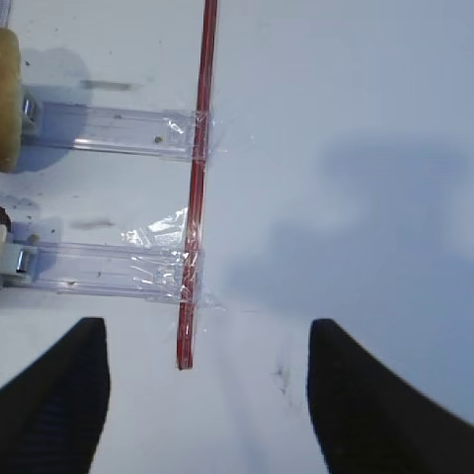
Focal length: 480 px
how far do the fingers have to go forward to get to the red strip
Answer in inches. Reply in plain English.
It's 11.7 in.
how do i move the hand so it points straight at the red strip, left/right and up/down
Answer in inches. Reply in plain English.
The move is 0.1 in to the left and 1.4 in up.
